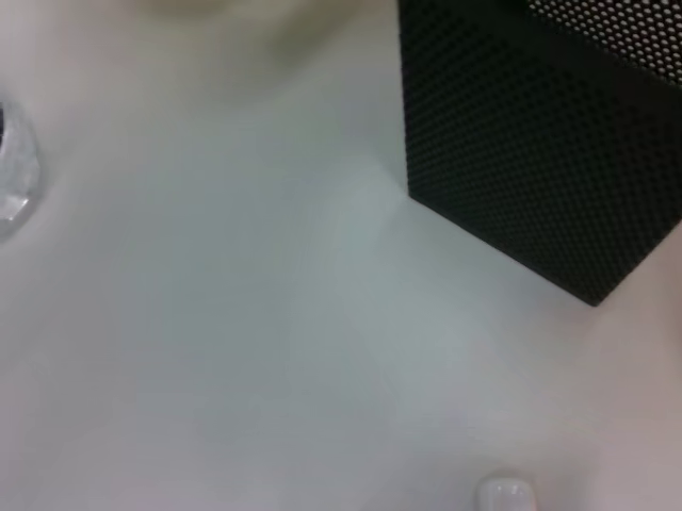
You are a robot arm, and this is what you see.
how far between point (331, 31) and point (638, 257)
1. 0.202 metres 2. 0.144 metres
2
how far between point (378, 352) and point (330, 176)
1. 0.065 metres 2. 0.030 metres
1
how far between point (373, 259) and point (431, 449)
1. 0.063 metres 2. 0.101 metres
1
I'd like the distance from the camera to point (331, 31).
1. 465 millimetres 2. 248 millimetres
2
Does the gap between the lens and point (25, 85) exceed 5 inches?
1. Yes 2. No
1
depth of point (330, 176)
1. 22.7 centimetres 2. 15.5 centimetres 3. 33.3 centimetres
1
